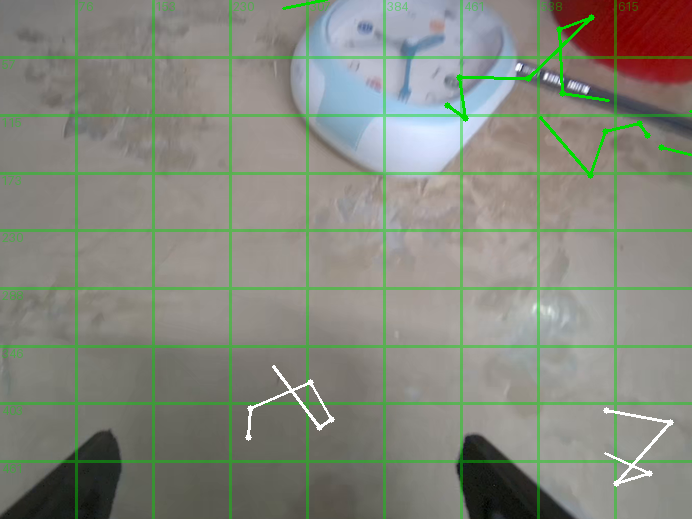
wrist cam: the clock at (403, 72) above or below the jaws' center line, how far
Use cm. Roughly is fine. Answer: up 9 centimetres
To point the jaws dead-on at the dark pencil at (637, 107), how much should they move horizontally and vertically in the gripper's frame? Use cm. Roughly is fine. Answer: right 19 centimetres / up 7 centimetres
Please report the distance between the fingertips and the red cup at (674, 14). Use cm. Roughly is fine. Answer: 27 centimetres
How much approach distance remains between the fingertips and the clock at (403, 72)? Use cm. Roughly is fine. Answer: 11 centimetres
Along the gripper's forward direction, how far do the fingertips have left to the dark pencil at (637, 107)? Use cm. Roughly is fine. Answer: 15 centimetres
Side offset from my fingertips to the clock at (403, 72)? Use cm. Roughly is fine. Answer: right 5 centimetres
